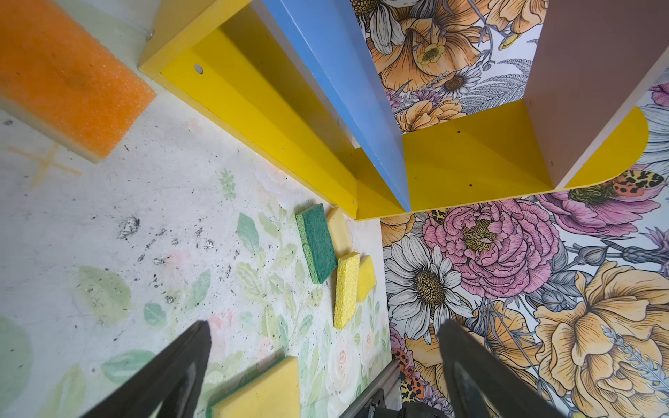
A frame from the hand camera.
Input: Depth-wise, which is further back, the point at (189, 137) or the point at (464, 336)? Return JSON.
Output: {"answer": "point at (189, 137)"}
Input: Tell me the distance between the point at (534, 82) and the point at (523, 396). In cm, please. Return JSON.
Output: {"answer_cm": 55.6}
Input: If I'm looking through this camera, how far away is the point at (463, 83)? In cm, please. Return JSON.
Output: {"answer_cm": 70.1}
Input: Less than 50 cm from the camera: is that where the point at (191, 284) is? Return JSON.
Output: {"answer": true}
